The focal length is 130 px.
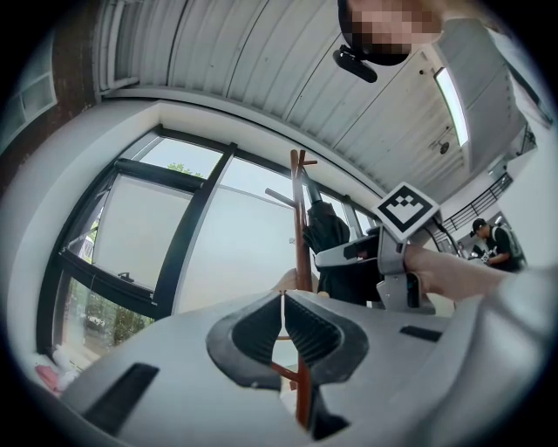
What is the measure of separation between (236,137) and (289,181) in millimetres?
770

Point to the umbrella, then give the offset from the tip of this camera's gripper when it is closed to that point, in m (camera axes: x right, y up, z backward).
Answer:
(327,235), offset (0.077, 0.032, -0.121)

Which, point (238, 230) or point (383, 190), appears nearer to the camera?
point (238, 230)

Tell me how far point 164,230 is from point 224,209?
445mm

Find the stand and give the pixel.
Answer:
(302, 217)

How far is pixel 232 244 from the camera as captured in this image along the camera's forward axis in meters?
0.846

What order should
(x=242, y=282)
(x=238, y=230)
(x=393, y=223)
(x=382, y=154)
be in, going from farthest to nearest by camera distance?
(x=382, y=154), (x=238, y=230), (x=242, y=282), (x=393, y=223)

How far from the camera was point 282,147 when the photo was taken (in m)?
1.325

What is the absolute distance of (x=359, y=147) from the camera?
58.85 inches

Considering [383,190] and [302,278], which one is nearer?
[302,278]

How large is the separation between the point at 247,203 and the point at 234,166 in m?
0.521

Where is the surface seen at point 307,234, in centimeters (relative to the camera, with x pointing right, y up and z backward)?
(5.4, -2.2, -26.1)

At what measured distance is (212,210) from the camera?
2.947ft

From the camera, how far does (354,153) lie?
158.5cm

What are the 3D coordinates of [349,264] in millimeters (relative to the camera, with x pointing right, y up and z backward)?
(98, -58, -172)

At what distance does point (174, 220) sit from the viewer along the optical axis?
0.737 m

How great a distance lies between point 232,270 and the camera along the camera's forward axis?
76.1 centimetres

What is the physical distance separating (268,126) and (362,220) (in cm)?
188.8

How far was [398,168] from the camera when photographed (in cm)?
162.4
